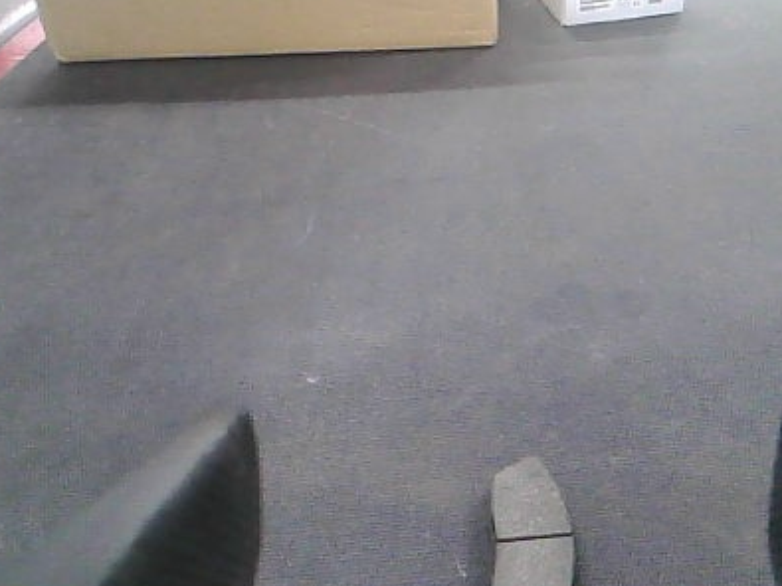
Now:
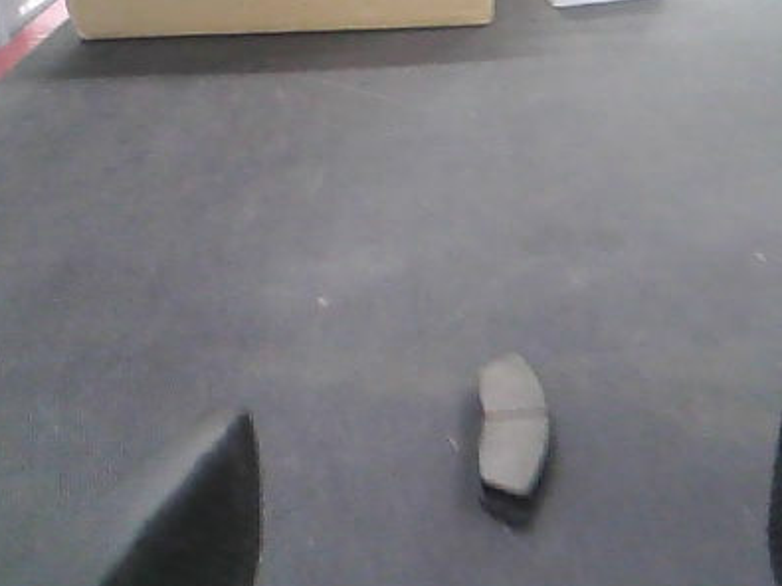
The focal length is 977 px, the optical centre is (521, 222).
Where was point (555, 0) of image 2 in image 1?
[564, 19]
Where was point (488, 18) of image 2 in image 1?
[492, 39]
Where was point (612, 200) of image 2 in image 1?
[634, 255]
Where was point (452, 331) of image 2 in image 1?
[458, 419]
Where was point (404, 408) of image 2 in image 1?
[404, 521]
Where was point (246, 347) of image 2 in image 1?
hidden
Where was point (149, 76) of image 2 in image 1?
[129, 103]
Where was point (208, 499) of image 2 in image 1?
on the gripper
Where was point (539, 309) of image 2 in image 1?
[557, 392]
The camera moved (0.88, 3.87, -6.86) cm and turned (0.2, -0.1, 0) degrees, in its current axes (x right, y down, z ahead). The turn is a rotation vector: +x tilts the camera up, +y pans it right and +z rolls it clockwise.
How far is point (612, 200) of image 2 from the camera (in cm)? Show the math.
Same point in image 1: (634, 255)
Lens distortion: small
Corrected for the turn = (634, 255) rotated by (-0.2, 0.1, 0) degrees = (636, 258)
Disparity in y = 258 - 200 = 58 px
Pixels from centre = 258 - 222 = 36 px
Depth = (focal length × move down - pixels from centre × move ahead) / disparity = (977 × 3.87 - 36 × (-6.86)) / 58 = (3780.99 - (-246.96)) / 58 = 4027.95 / 58 = 69.4 cm
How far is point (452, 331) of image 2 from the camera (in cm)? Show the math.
Same point in image 1: (458, 419)
Lens distortion: small
Corrected for the turn = (458, 419) rotated by (-0.2, 0.1, 0) degrees = (460, 423)
Disparity in y = 423 - 331 = 92 px
Pixels from centre = 423 - 222 = 201 px
Depth = (focal length × move down - pixels from centre × move ahead) / disparity = (977 × 3.87 - 201 × (-6.86)) / 92 = (3780.99 - (-1378.86)) / 92 = 5159.85 / 92 = 56.1 cm
